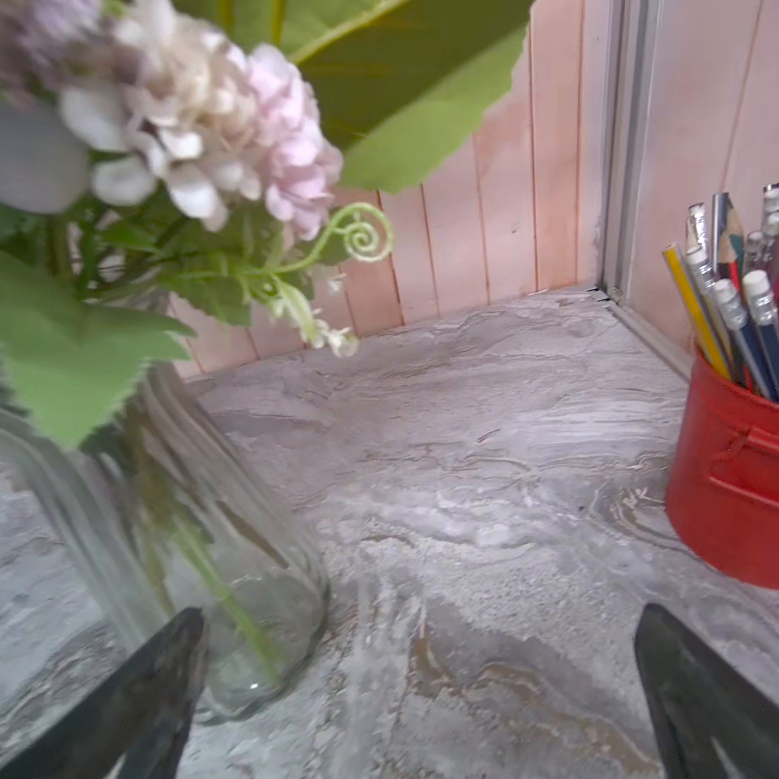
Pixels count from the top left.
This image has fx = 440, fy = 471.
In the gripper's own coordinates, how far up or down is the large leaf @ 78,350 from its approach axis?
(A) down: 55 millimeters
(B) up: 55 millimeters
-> B
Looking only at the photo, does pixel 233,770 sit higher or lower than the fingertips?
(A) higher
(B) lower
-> B
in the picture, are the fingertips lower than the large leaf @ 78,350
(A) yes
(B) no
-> A
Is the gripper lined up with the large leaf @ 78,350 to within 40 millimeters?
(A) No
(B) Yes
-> A
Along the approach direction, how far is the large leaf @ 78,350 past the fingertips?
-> 18 millimeters
